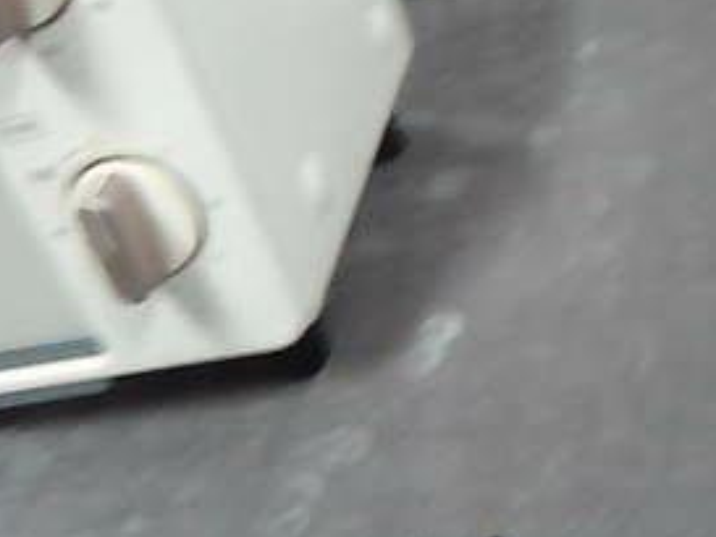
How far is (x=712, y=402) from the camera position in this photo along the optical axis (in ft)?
0.998

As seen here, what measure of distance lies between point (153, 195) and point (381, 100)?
150mm

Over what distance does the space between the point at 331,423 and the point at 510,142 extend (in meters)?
0.167

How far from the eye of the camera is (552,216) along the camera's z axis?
41.0 cm

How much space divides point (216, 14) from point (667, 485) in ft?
0.548

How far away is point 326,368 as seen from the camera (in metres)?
0.375

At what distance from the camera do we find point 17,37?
29.9 cm

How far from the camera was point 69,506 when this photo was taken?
1.174 feet

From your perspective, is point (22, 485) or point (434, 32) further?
point (434, 32)

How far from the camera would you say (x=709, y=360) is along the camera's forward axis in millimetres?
319

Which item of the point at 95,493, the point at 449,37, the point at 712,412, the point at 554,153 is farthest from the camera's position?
the point at 449,37

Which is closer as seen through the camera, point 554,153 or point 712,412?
point 712,412

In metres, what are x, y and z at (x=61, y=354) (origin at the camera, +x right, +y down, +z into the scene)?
(-0.089, 0.026, 0.364)

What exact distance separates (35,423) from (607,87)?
25.7cm

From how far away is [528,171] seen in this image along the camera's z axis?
44.4 cm

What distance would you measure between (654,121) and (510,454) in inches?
7.27

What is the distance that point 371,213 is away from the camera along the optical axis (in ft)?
1.491

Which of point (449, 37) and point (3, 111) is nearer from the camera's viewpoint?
point (3, 111)

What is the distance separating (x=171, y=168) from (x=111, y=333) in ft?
0.206

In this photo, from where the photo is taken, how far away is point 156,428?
1.241 ft

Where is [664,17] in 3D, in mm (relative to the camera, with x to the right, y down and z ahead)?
(138, -114, 527)

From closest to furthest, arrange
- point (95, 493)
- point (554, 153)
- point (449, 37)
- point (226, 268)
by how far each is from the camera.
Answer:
point (226, 268) → point (95, 493) → point (554, 153) → point (449, 37)

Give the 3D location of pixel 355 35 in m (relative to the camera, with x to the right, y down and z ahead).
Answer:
(-0.001, -0.084, 0.426)
